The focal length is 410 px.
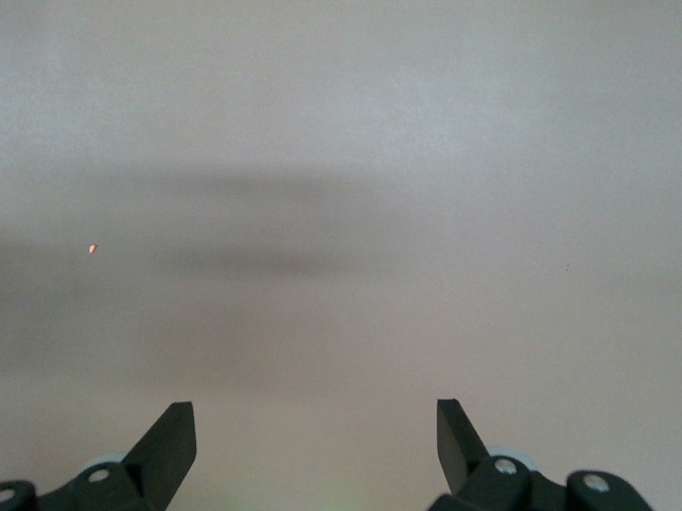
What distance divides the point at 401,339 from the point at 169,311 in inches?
13.11

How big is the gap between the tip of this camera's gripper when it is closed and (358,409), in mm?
488

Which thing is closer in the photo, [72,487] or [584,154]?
[72,487]

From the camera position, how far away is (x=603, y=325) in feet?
1.892

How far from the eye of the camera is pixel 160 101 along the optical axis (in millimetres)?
517

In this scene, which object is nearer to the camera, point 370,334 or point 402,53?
point 402,53

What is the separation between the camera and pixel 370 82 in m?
0.505

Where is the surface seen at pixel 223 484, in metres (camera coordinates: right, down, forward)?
(-0.194, 0.368, 0.660)

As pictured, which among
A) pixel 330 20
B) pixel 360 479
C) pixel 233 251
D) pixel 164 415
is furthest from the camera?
pixel 360 479

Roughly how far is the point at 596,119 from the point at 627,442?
0.483 m

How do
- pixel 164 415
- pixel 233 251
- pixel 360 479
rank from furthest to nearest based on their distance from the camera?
pixel 360 479 > pixel 233 251 > pixel 164 415

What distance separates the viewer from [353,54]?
1.634 ft

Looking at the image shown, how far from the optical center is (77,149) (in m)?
0.535

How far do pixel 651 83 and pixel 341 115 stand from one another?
1.246ft

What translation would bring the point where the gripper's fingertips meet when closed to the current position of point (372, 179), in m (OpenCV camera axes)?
(0.048, -0.161, 0.371)

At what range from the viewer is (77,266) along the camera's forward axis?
1.885 ft

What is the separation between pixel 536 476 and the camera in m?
0.107

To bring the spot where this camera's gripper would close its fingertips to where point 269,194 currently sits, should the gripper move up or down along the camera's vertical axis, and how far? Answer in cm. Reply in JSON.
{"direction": "up", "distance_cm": 14.3}

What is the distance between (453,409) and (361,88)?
451 millimetres

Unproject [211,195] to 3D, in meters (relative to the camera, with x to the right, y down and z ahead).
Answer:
(-0.175, -0.082, 0.545)

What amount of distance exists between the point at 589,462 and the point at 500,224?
412mm

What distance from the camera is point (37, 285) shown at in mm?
583

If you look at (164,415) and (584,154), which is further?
(584,154)

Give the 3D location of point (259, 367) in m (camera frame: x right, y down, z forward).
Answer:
(-0.124, 0.163, 0.606)

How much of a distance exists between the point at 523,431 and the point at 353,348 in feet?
0.964

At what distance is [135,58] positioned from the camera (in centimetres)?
50.5

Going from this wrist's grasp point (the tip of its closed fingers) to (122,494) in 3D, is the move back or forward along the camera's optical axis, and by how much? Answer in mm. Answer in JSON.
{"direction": "back", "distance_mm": 68}
